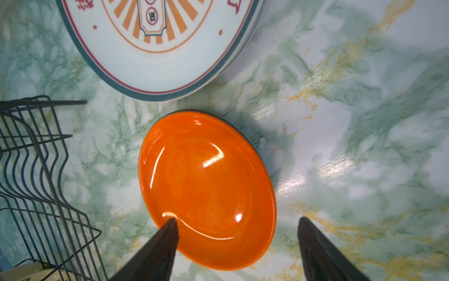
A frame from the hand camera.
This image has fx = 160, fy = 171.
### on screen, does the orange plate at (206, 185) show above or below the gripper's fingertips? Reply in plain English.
In the image, the orange plate at (206, 185) is above the gripper's fingertips.

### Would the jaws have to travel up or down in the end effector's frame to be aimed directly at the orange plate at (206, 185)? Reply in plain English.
Move down.

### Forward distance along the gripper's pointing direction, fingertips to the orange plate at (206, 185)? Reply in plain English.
About 6.2 cm.

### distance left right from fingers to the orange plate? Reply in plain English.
It's 3.0 cm to the left.

